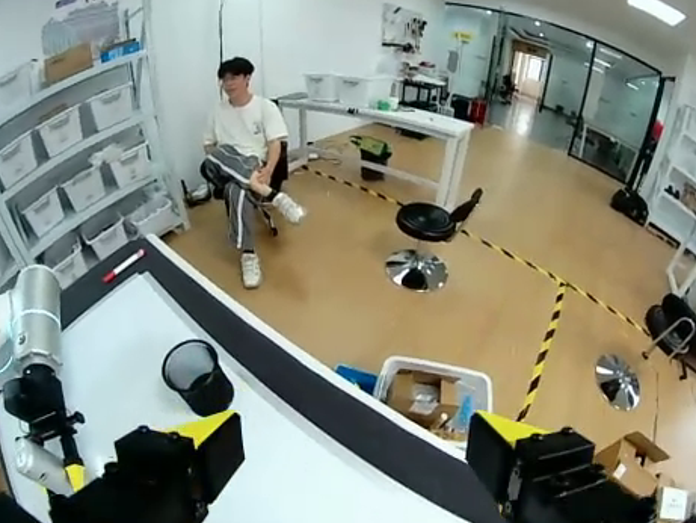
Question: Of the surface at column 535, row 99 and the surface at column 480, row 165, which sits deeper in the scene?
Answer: the surface at column 535, row 99

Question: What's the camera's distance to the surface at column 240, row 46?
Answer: 225 centimeters

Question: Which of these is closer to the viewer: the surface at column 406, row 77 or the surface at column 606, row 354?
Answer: the surface at column 606, row 354

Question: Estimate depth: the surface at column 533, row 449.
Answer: 6 centimeters

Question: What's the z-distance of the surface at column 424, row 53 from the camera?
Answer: 445 centimeters

